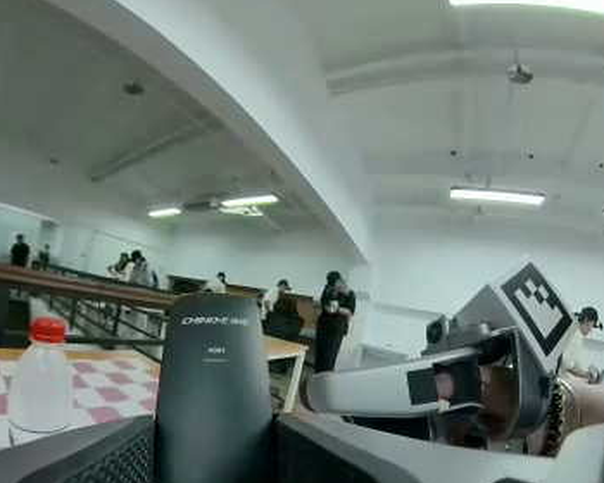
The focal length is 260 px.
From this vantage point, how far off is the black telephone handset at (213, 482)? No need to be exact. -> 8cm, roughly.
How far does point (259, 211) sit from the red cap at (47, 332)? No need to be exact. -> They're about 488cm apart.
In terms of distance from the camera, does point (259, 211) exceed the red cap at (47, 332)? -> yes
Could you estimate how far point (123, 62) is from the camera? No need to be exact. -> The camera is 216cm from point (123, 62).
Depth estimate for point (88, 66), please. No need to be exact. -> 206cm or so.
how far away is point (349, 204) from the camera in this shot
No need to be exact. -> It's 350cm away.
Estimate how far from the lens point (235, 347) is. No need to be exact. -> Approximately 11cm.
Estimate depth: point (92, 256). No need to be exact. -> 438cm.
